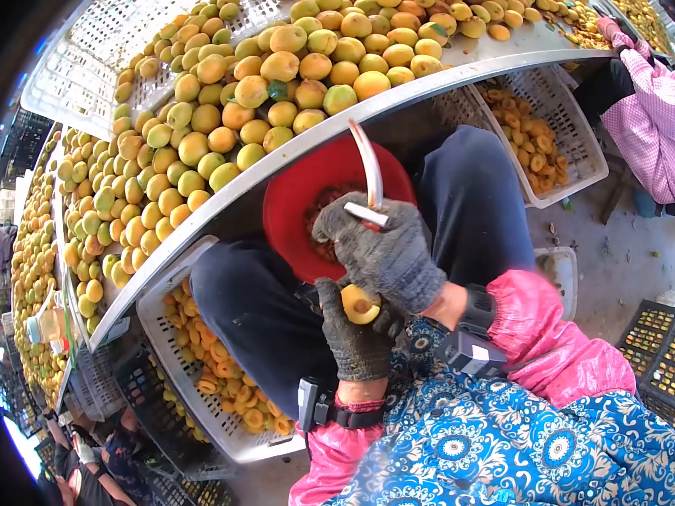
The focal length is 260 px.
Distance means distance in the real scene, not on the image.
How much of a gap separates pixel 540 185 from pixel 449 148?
0.51 meters

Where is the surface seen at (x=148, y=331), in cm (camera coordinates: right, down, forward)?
(-52.3, 19.6, 54.6)

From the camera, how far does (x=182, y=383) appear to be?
56.0 cm

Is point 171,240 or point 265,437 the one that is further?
point 265,437

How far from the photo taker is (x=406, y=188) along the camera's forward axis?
1.493 ft

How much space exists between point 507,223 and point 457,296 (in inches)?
4.71

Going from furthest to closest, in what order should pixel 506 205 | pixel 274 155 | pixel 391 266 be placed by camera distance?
pixel 274 155 → pixel 506 205 → pixel 391 266

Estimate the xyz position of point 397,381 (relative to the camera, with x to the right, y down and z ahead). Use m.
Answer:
(0.076, 0.170, 0.307)

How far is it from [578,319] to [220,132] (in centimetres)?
114.1

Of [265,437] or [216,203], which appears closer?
[216,203]

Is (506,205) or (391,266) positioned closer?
(391,266)

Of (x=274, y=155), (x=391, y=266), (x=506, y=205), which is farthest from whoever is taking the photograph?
(x=274, y=155)

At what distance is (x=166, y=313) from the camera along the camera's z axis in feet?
2.05

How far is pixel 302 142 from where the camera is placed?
0.29 meters

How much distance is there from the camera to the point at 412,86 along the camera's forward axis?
278mm

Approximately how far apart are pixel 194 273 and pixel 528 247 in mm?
423

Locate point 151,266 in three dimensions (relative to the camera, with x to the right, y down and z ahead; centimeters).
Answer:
(-28.8, 1.6, 32.5)

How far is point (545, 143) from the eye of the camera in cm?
48.5

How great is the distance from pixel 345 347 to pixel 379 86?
327mm

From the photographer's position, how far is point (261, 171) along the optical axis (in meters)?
0.30

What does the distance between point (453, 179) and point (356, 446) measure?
1.102ft

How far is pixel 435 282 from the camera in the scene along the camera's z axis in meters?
0.21

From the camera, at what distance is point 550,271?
649 mm
